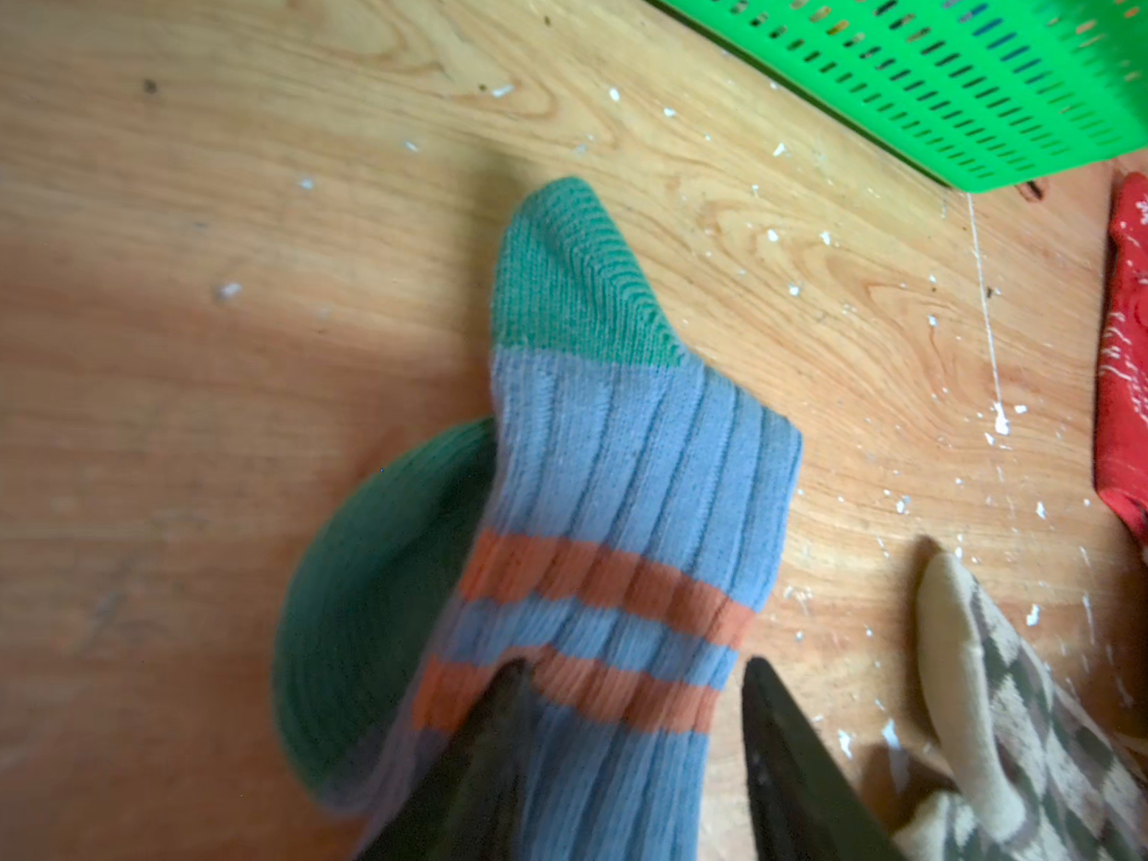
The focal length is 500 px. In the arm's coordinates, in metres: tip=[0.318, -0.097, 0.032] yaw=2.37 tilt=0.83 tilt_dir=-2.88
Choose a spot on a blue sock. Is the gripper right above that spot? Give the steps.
Blue sock: pixel (622, 512)
Spot straight below the gripper: (624, 685)
Error right in the image ≈ -0.005 m
Error up in the image ≈ 0.030 m
Image right, in the arm's axes = (cos(yaw), sin(yaw)) = (cos(2.37), sin(2.37)) = (-0.717, 0.697)
Image up, in the arm's axes = (-sin(yaw), cos(yaw)) = (-0.697, -0.717)
Move = error right * image right + error up * image up = -0.005 * (-0.717, 0.697) + 0.030 * (-0.697, -0.717) = (-0.017, -0.025) m
New position = tip + move = (0.318, -0.097) + (-0.017, -0.025) = (0.301, -0.122) m
Distance to move = sqrt((-0.017)^2 + (-0.025)^2) = 0.030 m
Lined up (within 0.02 m)? 0.030 >= 0.02, so no
